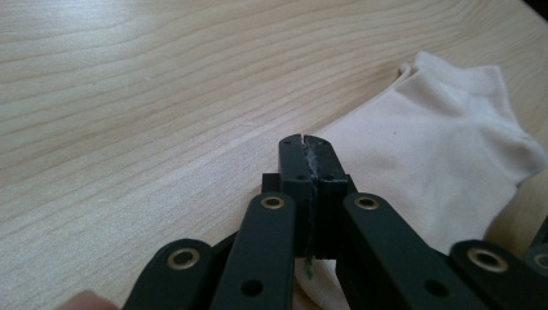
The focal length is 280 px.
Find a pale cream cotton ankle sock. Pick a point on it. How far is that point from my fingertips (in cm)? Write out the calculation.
Where the fingertips would meet: at (297, 173), depth: about 11.4 cm
Pale cream cotton ankle sock: at (436, 151), depth: about 14.0 cm
Forward = object depth - fingertip depth = 14.0 - 11.4 = 2.6 cm
Right of the fingertips: about 7.2 cm
Down from the fingertips: about -0.9 cm
Distance = sqrt(forward^2 + right^2 + down^2) = sqrt(2.6^2 + 7.2^2 + (-0.9)^2) = 7.7 cm
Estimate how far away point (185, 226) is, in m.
0.094
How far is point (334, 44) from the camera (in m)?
0.175
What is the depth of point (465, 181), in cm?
14.1
